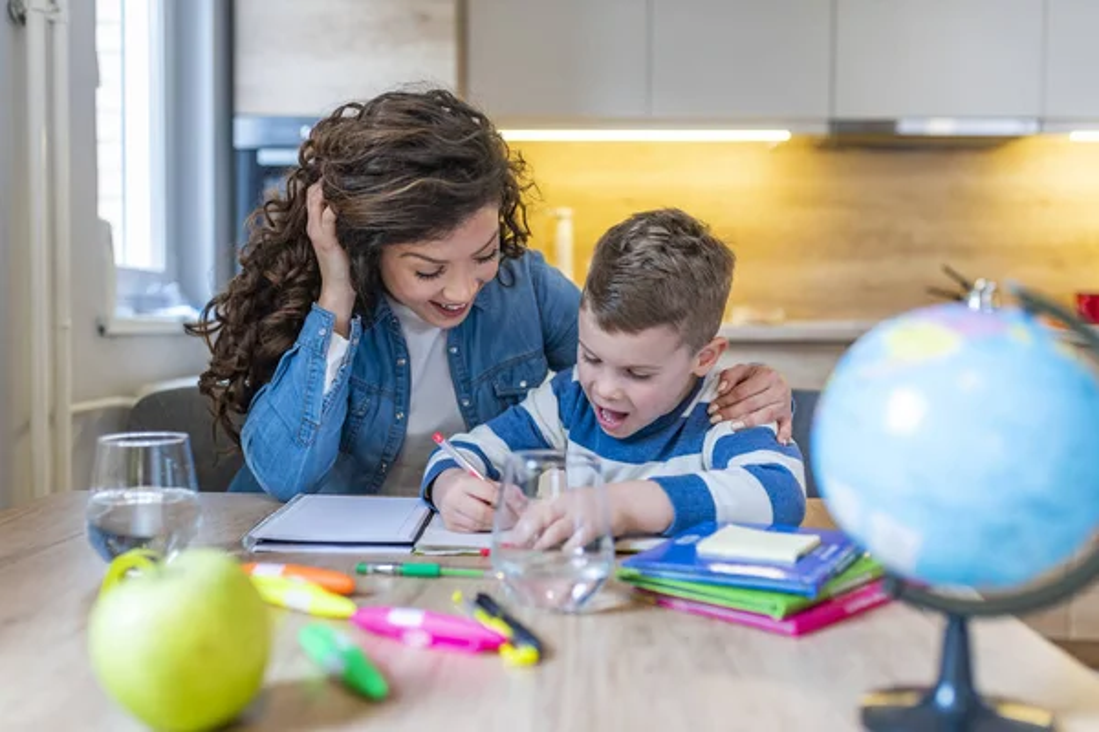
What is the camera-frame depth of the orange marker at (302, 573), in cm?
85.8
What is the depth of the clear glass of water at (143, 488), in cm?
83.5
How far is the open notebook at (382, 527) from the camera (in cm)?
107.7
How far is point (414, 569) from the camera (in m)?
0.925
